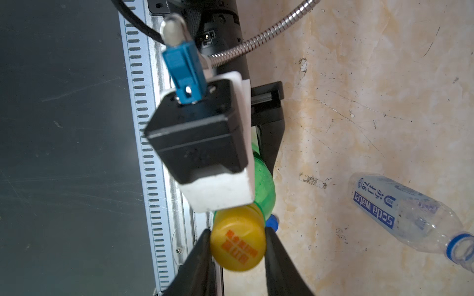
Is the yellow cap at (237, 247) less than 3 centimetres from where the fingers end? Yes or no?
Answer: yes
